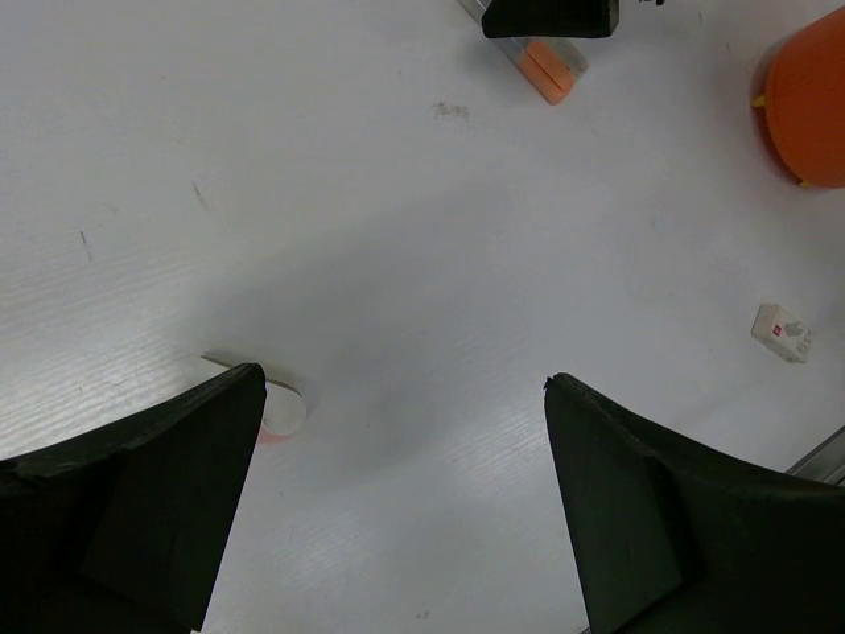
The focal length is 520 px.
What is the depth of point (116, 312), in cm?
27.9
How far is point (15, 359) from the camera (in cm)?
26.3
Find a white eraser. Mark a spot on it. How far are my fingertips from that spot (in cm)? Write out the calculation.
Where the fingertips would meet: pixel (401, 379), depth ≈ 14.9 cm
White eraser: pixel (779, 330), depth ≈ 44.2 cm
Forward = object depth − fingertip depth = 44.2 − 14.9 = 29.3 cm
Right of the fingertips ≈ 31.4 cm
Down from the fingertips ≈ -0.9 cm
Straight-line distance = √(forward² + right² + down²) = √(29.3² + 31.4² + (-0.9)²) = 43.0 cm
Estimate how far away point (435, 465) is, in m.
0.34
